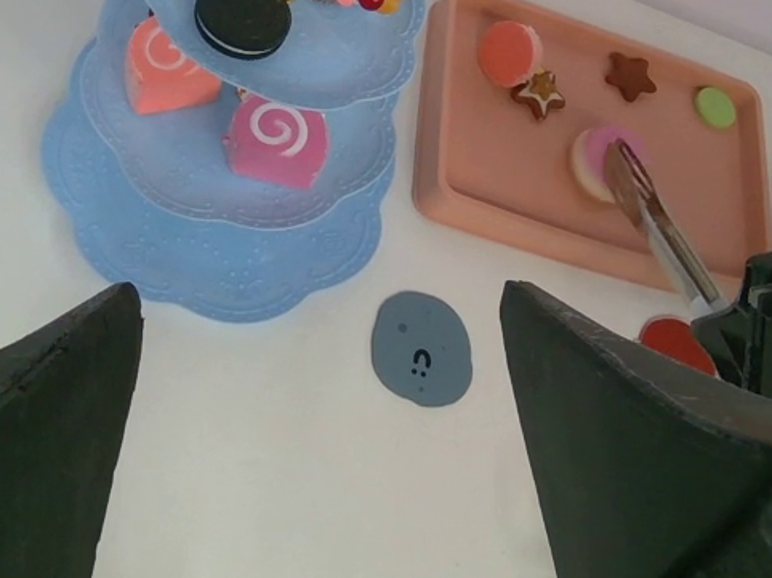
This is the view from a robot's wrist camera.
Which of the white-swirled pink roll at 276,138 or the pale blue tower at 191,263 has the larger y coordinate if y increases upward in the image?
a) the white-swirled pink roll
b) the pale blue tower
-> a)
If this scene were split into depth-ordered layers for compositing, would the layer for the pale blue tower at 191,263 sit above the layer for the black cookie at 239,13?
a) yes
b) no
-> b)
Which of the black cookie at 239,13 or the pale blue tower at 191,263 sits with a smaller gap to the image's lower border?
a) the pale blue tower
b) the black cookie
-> a)
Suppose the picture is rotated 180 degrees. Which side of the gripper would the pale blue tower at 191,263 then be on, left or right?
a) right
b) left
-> a)
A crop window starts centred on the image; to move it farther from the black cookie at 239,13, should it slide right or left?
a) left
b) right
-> b)
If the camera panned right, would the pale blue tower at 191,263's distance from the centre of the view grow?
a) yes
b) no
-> a)
